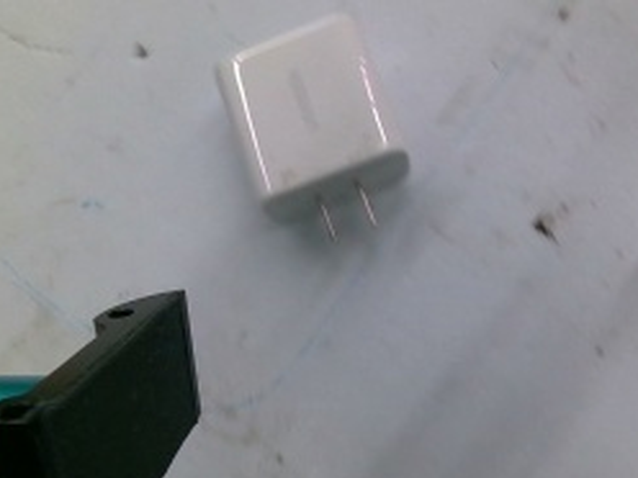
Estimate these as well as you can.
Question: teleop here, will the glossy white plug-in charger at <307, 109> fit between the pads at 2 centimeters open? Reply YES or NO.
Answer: NO

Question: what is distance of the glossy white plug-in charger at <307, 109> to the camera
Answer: 16.0 centimeters

